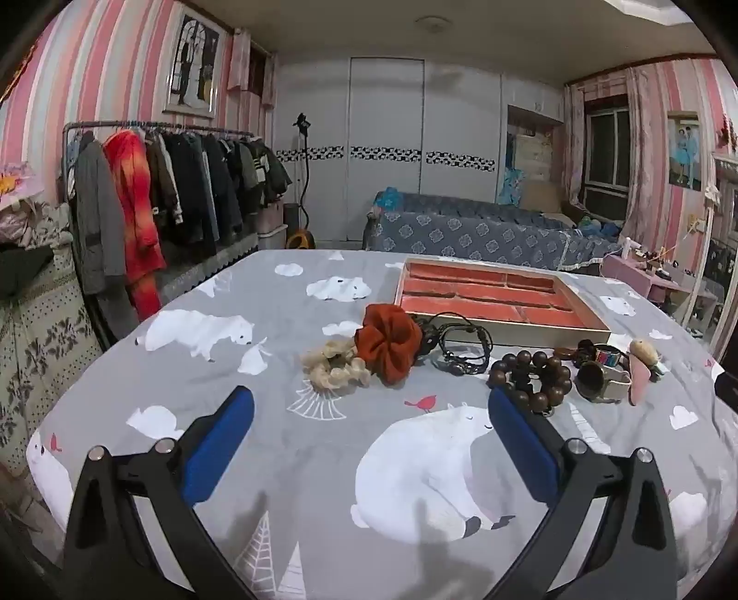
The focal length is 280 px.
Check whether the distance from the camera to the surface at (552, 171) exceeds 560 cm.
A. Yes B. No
B
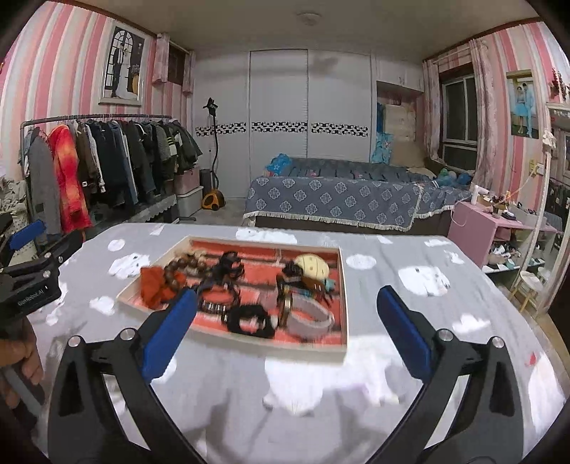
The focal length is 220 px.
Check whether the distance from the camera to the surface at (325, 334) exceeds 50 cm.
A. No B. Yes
A
